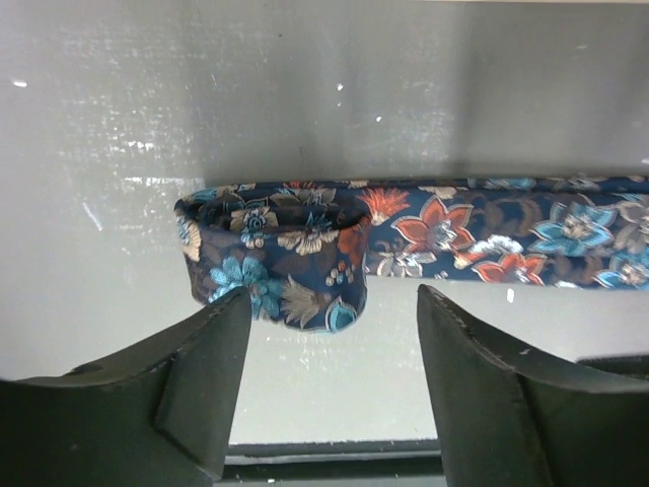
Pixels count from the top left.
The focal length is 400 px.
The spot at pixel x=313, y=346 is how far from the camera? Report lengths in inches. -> About 9 in from the camera.
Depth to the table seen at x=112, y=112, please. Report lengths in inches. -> Roughly 7 in from the viewpoint.
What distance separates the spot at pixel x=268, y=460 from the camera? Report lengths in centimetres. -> Estimated at 28 cm.
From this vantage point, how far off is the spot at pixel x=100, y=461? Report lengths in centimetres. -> Maybe 6 cm.
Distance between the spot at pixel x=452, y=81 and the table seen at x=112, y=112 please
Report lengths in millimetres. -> Looks like 145 mm.
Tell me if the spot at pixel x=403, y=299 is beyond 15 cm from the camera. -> yep
